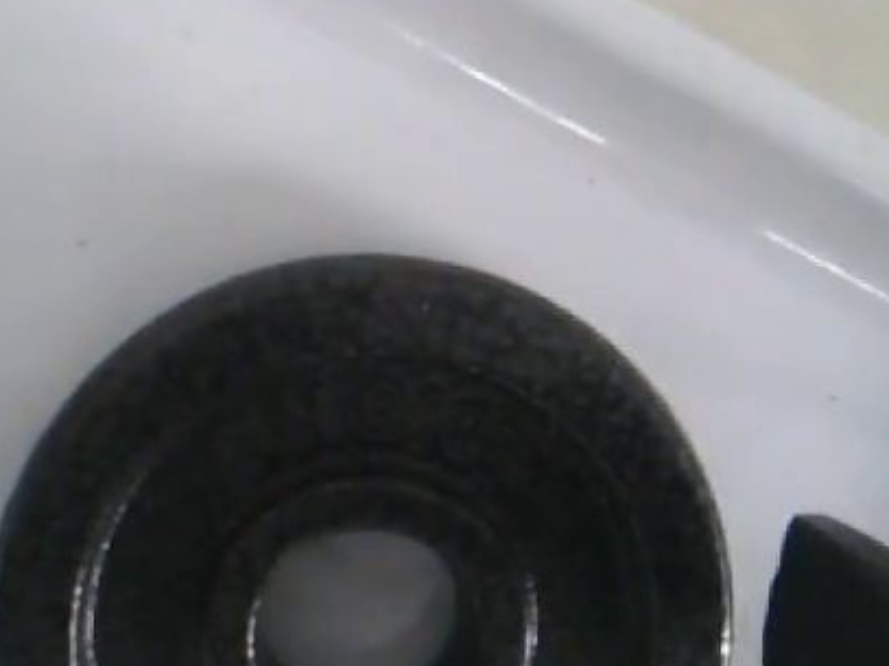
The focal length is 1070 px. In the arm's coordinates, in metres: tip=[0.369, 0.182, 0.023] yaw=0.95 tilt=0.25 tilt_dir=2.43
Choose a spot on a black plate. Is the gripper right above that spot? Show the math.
Black plate: at (361, 588)
Spot straight below the gripper: (325, 544)
Error right in the image ~ 0.005 m
Error up in the image ~ -0.006 m
Image right, in the arm's axes = (cos(yaw), sin(yaw)) = (cos(0.95), sin(0.95)) = (0.582, 0.813)
Image up, in the arm's axes = (-sin(yaw), cos(yaw)) = (-0.813, 0.582)
Move = error right * image right + error up * image up = 0.005 * (0.582, 0.813) + (-0.006) * (-0.813, 0.582) = (0.008, 0.001) m
New position = tip + move = (0.369, 0.182) + (0.008, 0.001) = (0.377, 0.183) m
Distance to move = sqrt(0.008**2 + 0.001**2) = 0.008 m
Lined up (within 0.02 m)? 0.008 < 0.02, so yes
